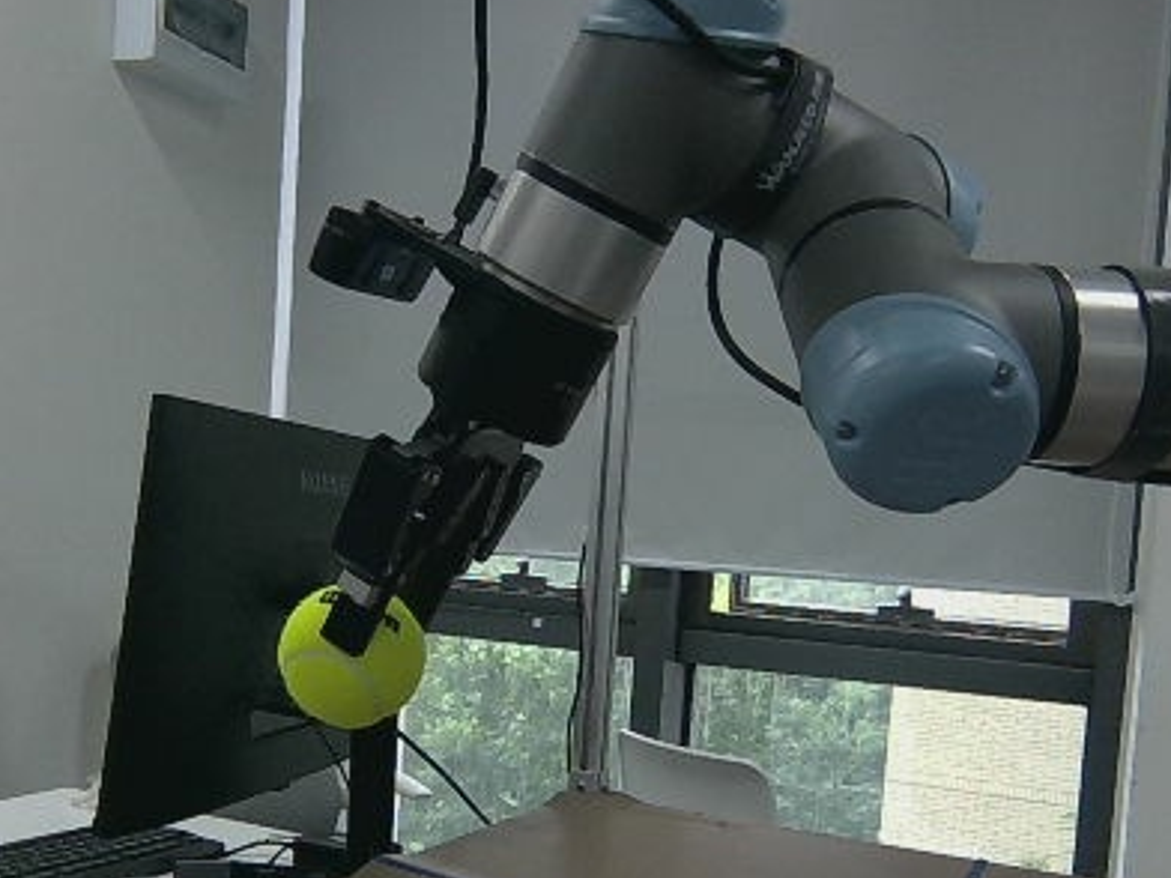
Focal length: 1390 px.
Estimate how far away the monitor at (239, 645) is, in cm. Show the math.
Actual size ≈ 31.2 cm
Edge pixels: (218, 808), (270, 420)
Size in pixels = √((270 − 218)² + (808 − 420)²) = 391 px
Distance = focal length × actual size ÷ size in pixels = 1390 × 31.2 ÷ 391 = 110.9 cm
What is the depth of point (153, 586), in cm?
97.2
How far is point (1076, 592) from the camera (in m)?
2.393
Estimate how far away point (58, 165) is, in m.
2.379
